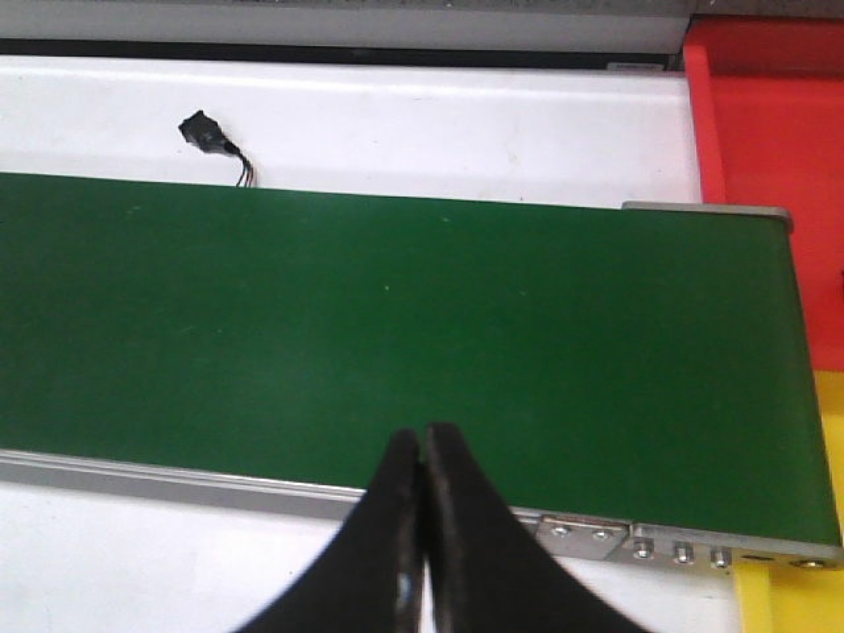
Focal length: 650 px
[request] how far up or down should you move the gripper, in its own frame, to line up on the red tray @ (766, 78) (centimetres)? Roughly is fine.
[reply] 6 cm up.
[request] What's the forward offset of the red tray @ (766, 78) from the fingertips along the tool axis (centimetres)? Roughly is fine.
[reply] ~36 cm.
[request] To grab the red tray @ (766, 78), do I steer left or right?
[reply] Right.
